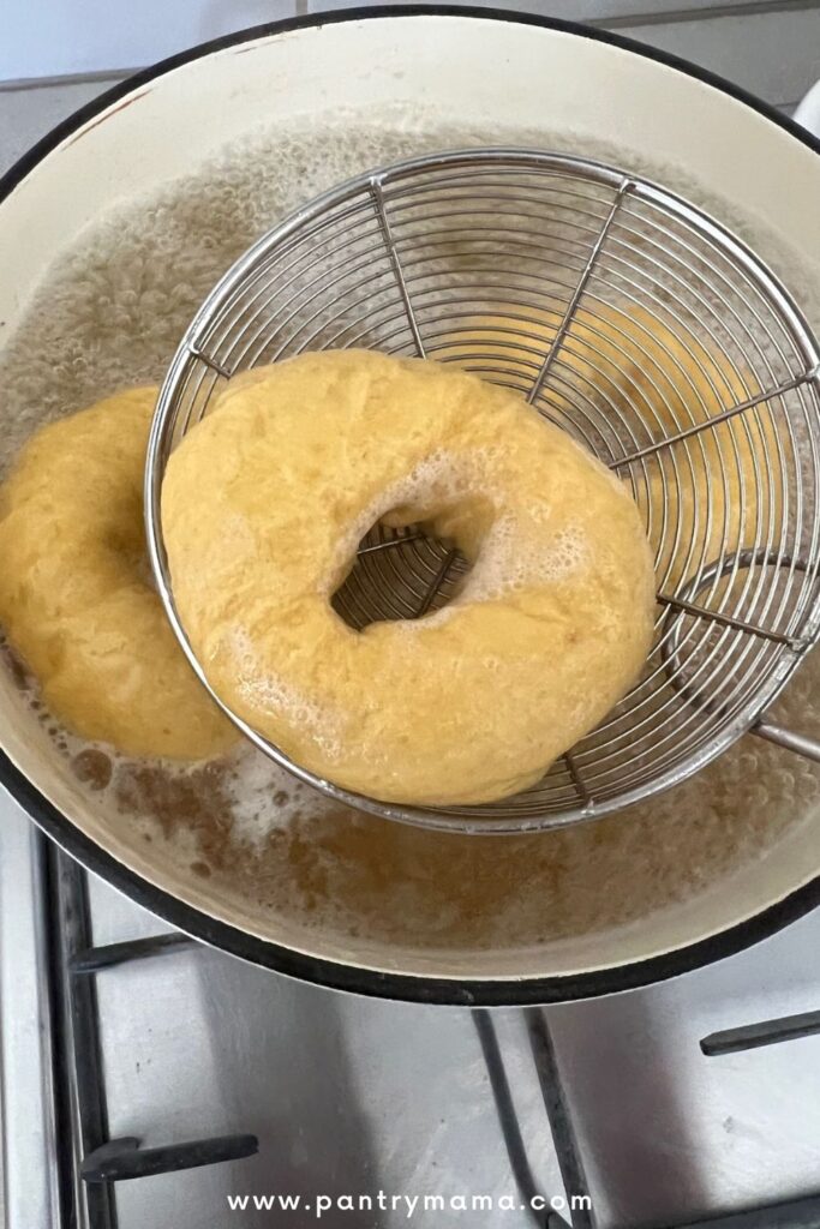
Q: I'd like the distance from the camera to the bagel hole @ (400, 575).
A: Roughly 31.5 centimeters
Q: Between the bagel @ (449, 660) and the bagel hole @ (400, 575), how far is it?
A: Roughly 7.2 centimeters
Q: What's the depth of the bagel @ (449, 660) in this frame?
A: Roughly 24.6 centimeters
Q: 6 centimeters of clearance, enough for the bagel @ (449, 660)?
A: No
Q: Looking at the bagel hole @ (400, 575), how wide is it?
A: Roughly 2.6 centimeters
